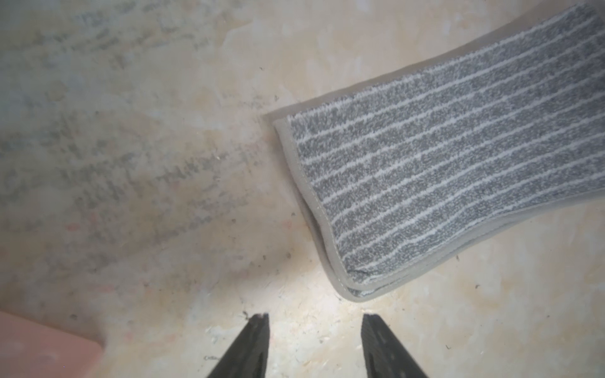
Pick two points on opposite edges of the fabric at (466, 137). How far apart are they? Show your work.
Actual span ≈ 12.8 cm
Opposite edges: (438, 64), (500, 226)
Span in pixels = √((500 − 438)² + (226 − 64)²) = 173 px
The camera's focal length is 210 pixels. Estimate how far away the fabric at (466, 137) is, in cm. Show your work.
Depth = focal length × actual span / span in pixels = 210 × 12.8 / 173 = 15.5 cm
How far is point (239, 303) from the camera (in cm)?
13.1
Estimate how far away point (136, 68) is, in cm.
11.8
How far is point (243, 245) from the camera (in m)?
0.131
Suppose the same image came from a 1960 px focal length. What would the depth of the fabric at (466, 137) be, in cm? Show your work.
Depth = focal length × actual span / span in pixels = 1960 × 12.8 / 173 = 145.0 cm
